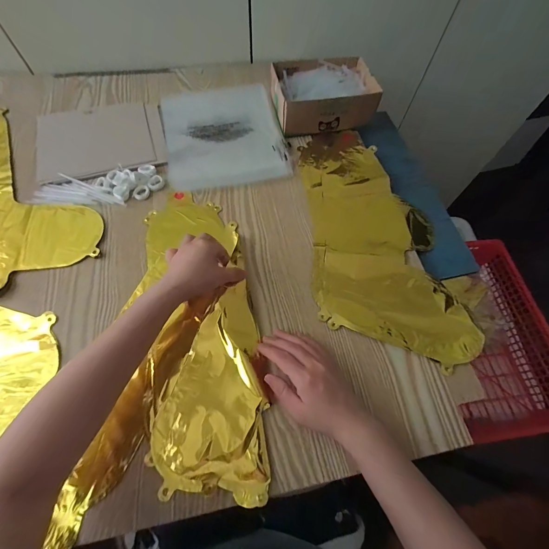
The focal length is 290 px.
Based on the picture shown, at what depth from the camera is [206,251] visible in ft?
1.21

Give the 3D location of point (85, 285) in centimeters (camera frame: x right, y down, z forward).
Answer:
(-27.1, 1.6, 42.0)

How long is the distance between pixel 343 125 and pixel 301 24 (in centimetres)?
29.3

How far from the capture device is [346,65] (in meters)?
0.58

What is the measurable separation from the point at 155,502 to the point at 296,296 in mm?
287

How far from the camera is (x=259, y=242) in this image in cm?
46.4

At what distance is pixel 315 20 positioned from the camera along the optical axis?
644 mm

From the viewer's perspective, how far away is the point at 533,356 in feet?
2.43

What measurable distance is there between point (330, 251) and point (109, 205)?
1.202 feet

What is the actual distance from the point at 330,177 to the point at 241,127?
20.0cm

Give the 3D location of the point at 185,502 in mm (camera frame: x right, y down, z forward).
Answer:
(-95, 244, 313)

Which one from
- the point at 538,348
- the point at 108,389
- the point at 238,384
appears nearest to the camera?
the point at 108,389

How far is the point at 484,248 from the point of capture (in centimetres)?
84.9

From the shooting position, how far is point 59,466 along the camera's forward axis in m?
0.25

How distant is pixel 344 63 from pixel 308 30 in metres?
0.16

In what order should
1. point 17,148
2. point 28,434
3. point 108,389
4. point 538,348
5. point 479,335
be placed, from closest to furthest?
point 28,434 < point 108,389 < point 479,335 < point 17,148 < point 538,348

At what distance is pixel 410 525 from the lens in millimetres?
284

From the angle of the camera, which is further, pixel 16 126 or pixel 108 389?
pixel 16 126

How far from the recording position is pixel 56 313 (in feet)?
1.32

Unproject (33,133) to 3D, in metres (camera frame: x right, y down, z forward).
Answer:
(-0.451, -0.265, 0.550)

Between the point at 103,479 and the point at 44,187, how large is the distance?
1.491ft

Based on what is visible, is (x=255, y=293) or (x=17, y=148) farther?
(x=17, y=148)
